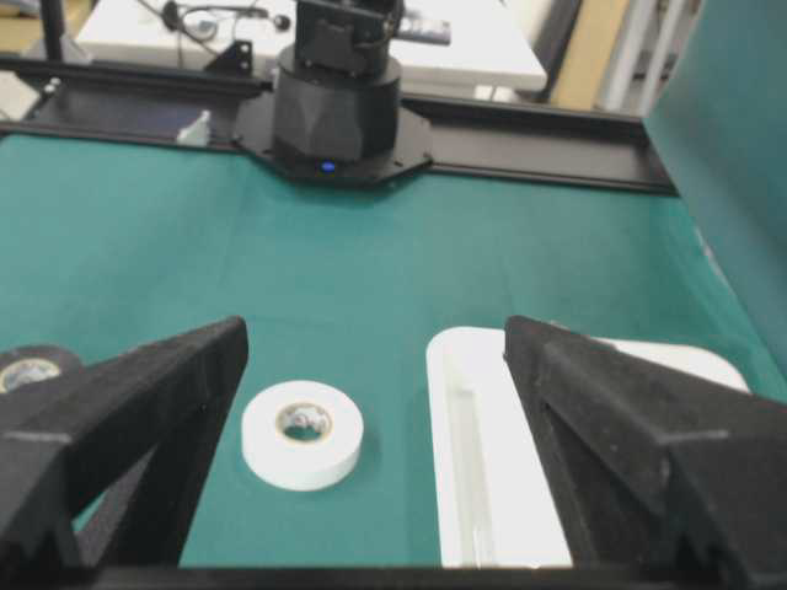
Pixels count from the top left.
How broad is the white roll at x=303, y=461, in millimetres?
73 millimetres.
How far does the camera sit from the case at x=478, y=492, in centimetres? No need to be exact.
48 centimetres.
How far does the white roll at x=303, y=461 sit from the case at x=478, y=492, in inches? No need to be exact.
4 inches.
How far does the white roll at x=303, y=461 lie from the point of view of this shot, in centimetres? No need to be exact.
47 centimetres.
